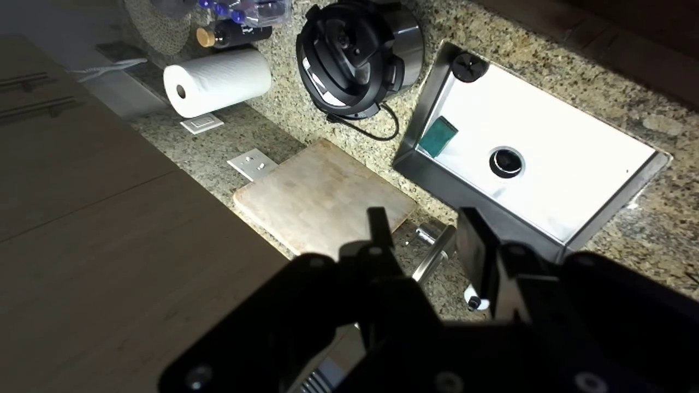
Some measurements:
1. Depth reading at the spot at pixel (263, 130) (inches)?
53.0 inches
2. camera distance: the spot at pixel (40, 223) less than the spot at pixel (36, 27)?
yes
3. I need to know if the spot at pixel (657, 85) is closer than 16 inches to the camera.
no
4. Give the depth of the spot at pixel (645, 154) relative to the camera. Give it in inches.
35.9 inches
